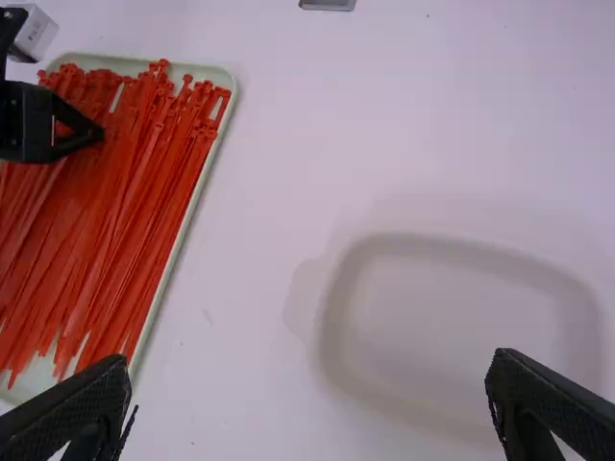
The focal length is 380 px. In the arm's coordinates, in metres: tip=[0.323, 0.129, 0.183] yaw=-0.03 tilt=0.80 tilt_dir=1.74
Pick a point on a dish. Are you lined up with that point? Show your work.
Dish: at (452, 327)
Spot straight below the gripper: (368, 365)
Error right in the image: about 0.066 m
Error up in the image: about 0.026 m
Image right, in the arm's axes = (cos(yaw), sin(yaw)) = (cos(-0.03), sin(-0.03)) = (1.000, -0.030)
Image up, in the arm's axes = (-sin(yaw), cos(yaw)) = (0.030, 1.000)
Move = error right * image right + error up * image up = 0.066 * (1.000, -0.030) + 0.026 * (0.030, 1.000) = (0.067, 0.024) m
New position = tip + move = (0.323, 0.129) + (0.067, 0.024) = (0.390, 0.153) m
Length of the move = sqrt(0.067^2 + 0.024^2) = 0.071 m
Lined up (within 0.02 m)? 0.071 >= 0.02, so no
